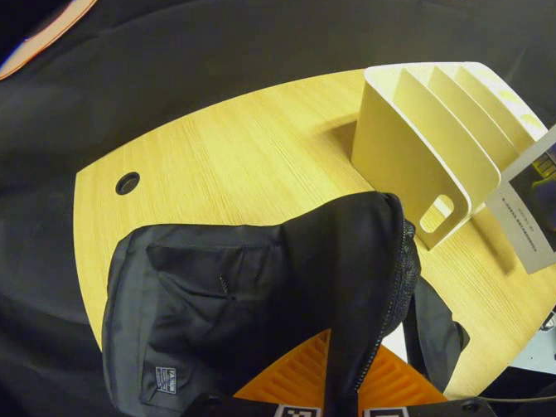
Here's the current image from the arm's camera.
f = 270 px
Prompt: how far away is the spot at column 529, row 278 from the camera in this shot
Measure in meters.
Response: That's 0.282 meters.

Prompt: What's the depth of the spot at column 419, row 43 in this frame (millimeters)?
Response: The spot at column 419, row 43 sits about 558 millimeters away.

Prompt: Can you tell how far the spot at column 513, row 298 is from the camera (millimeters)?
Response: 272 millimeters from the camera.

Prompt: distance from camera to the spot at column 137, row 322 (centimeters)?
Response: Approximately 26.5 centimeters.

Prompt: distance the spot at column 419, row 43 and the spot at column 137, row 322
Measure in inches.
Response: About 37.5 inches, straight-line.

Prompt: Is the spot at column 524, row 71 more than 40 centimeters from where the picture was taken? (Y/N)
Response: Y

